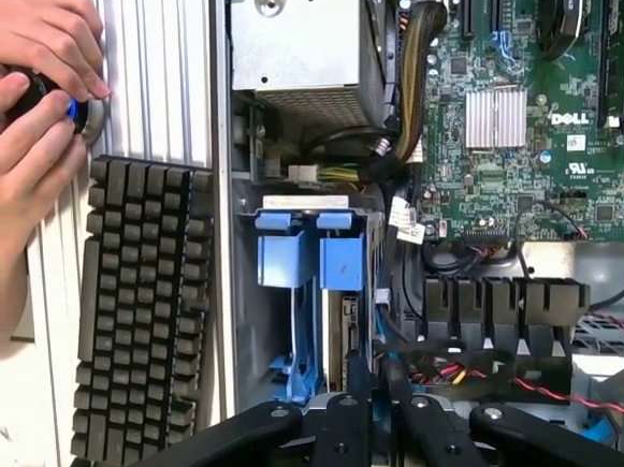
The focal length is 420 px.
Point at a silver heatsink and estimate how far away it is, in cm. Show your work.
Location: (495, 112)
Edge pixels: (465, 119), (525, 119)
Size in pixels = 525 - 465 = 60 px
Real size ≈ 4.4 cm
Depth = focal length · real size / size in pixels = 420 · 4.4 / 60 = 30.8 cm
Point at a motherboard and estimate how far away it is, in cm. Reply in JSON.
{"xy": [556, 93], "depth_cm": 31.9}
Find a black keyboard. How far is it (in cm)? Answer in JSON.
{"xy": [148, 247], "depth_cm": 37.0}
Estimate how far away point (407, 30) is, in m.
0.254
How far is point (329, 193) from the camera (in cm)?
30.1
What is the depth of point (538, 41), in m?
0.318
